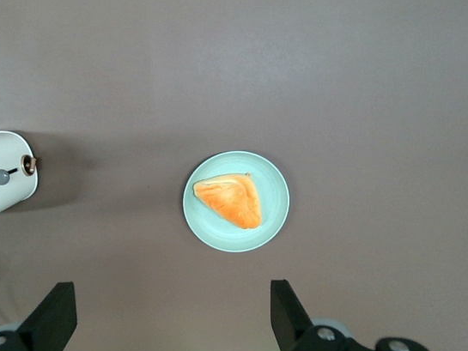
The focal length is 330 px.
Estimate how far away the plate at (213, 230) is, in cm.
62.9
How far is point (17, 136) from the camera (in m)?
0.604
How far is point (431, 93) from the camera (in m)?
0.598
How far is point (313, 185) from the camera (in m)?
0.634
